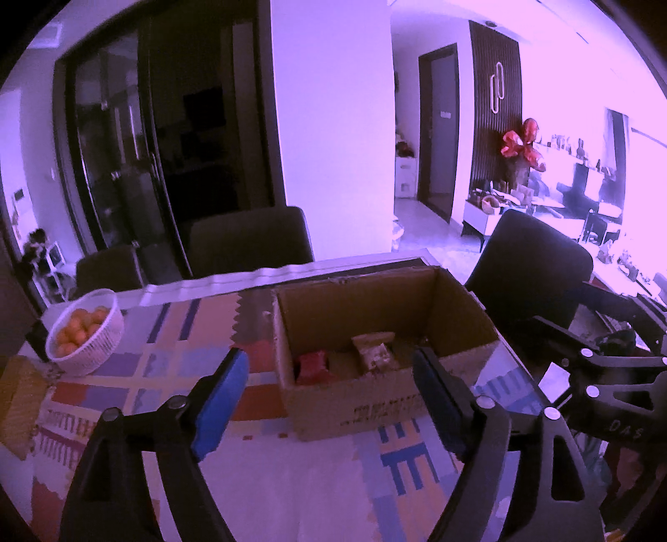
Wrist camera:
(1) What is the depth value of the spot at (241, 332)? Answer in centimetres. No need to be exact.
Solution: 47 centimeters.
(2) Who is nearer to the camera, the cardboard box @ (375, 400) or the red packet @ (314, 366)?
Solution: The cardboard box.
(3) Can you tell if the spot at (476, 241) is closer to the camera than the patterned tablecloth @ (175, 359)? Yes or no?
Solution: No.
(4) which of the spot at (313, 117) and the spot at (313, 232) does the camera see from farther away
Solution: The spot at (313, 232).
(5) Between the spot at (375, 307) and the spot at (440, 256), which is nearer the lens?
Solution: The spot at (375, 307).
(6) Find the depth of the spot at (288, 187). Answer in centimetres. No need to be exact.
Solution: 126 centimeters.
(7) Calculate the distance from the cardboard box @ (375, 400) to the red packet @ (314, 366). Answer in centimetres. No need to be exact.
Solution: 12 centimeters.
